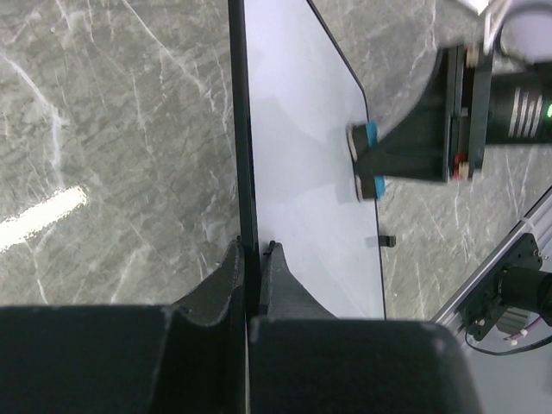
Point (504, 219) — depth?
[1] 76.1 centimeters
[2] 54.0 centimeters
[2]
Is point (387, 222) nearer the camera than point (310, 264), or is it the reverse?
[1] point (310, 264)
[2] point (387, 222)
[1]
20 centimeters — is point (89, 202) closer than that to the camera?
[1] Yes
[2] No
[2]
How far off is point (420, 90) from whoever took this picture?
[1] 45.3 centimeters
[2] 71.4 centimeters
[3] 177.3 centimeters
[4] 112.5 centimeters
[1]
Distance of point (83, 295) from the lens?
[1] 29.2 centimeters
[2] 13.6 centimeters
[1]
Tell me the distance between the camera and point (62, 210).
[1] 28.3 centimeters
[2] 17.4 centimeters
[3] 46.1 centimeters
[1]
